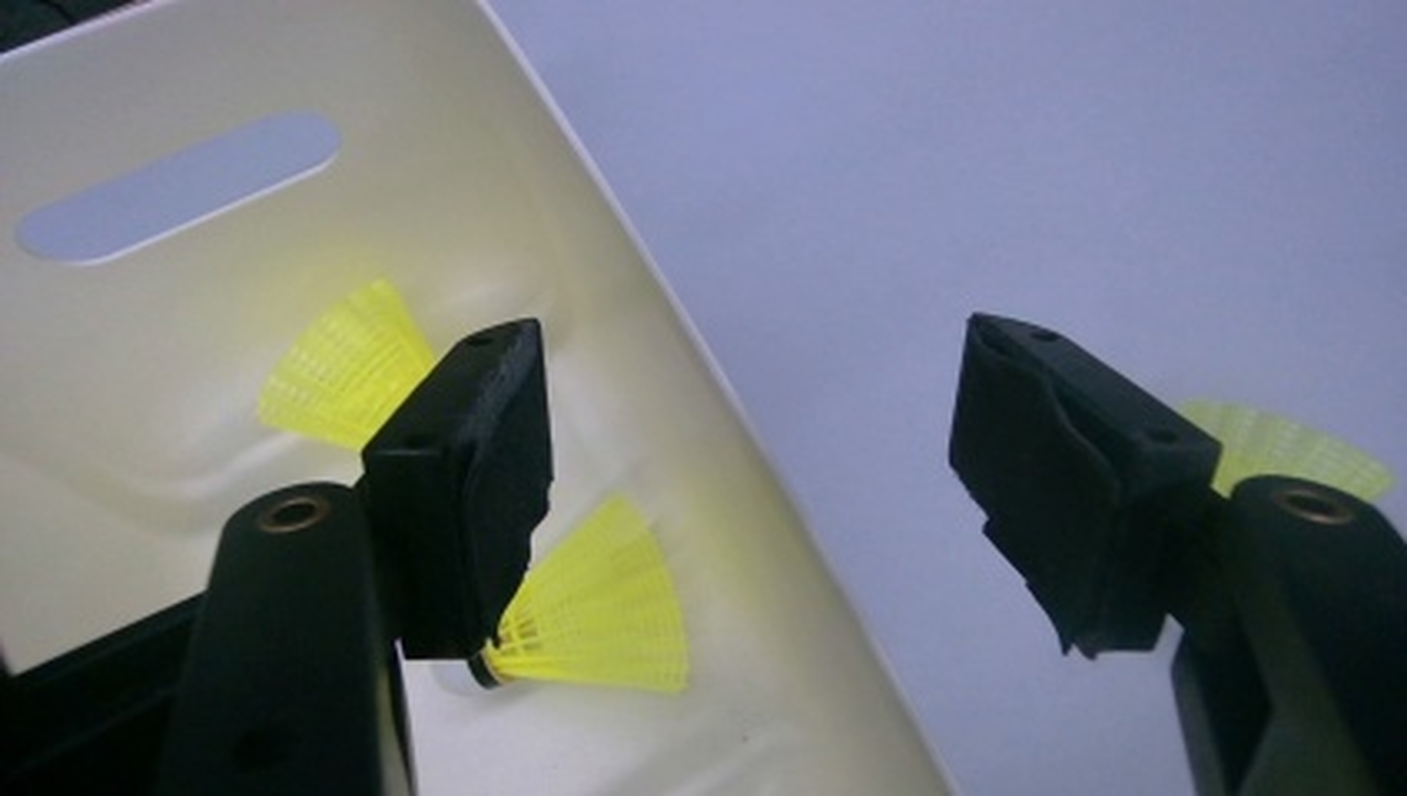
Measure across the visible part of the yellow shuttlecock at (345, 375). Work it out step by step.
Physical span ≈ 5.2 cm
Endpoints: (298, 428), (404, 309)
Span in pixels = √((404 - 298)² + (428 - 309)²) = 159 px
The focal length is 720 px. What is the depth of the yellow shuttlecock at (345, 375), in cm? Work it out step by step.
Distance = focal length · physical span / span in pixels = 720 · 5.2 / 159 = 23.5 cm
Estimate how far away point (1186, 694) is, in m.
0.072
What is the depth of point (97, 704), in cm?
6.3
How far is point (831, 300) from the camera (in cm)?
30.6
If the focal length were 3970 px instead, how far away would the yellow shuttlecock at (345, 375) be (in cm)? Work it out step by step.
Distance = focal length · physical span / span in pixels = 3970 · 5.2 / 159 = 129.8 cm
